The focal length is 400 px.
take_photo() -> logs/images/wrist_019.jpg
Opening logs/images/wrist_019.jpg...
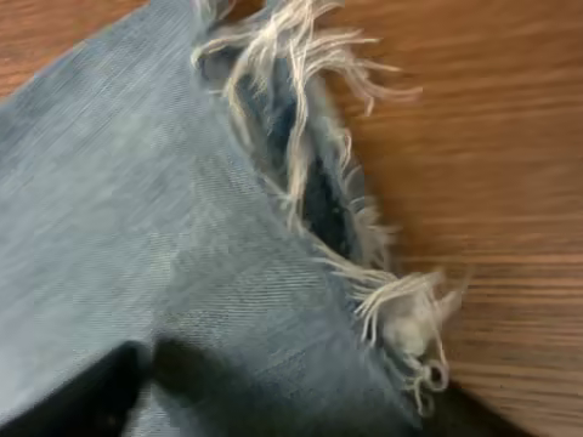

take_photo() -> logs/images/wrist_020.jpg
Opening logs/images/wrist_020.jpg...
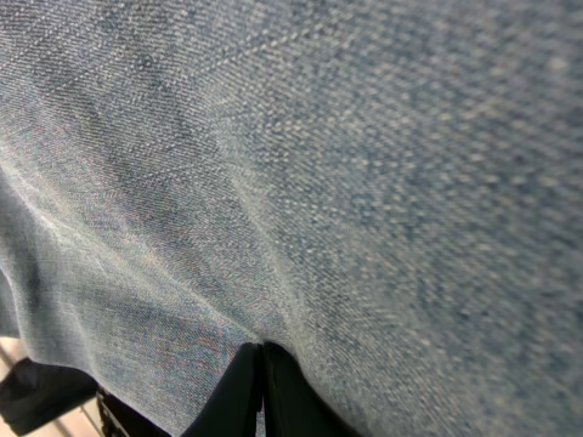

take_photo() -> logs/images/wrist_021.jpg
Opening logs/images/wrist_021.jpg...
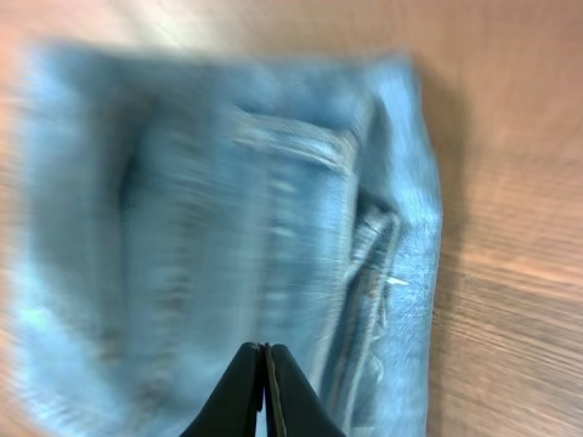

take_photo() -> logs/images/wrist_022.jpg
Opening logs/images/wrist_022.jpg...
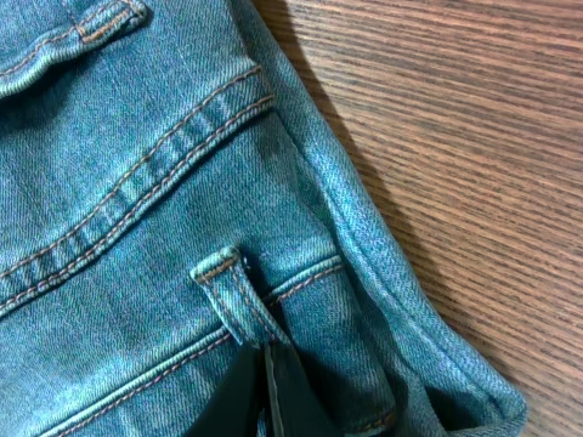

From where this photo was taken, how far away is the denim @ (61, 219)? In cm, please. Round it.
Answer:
11 cm
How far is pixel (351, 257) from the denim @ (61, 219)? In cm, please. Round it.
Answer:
9 cm
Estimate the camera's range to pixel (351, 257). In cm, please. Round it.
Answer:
10 cm
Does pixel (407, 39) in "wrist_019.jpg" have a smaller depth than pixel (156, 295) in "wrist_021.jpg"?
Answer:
yes
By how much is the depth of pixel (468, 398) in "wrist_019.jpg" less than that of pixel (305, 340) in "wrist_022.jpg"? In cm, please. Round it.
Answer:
3 cm
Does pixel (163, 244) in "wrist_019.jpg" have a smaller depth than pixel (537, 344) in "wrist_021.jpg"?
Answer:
yes
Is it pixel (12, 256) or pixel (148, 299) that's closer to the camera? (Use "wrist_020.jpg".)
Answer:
pixel (148, 299)
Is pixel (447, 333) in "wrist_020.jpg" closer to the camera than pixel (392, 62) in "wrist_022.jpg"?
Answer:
yes
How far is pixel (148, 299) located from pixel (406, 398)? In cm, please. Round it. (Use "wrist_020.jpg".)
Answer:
8 cm
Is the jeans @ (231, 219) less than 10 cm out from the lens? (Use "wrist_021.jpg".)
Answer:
no
